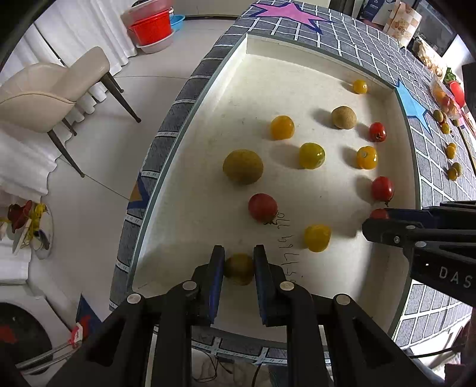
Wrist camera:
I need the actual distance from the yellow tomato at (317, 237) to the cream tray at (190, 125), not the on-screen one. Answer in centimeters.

approximately 12.1 cm

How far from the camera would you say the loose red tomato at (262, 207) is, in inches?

approximately 4.7 in

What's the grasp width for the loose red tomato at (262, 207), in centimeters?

approximately 2.1 cm

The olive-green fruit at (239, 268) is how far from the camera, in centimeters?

approximately 10.8 cm

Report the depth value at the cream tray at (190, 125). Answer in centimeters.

approximately 12.5 cm

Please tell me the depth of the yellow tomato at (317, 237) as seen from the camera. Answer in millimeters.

approximately 114 mm

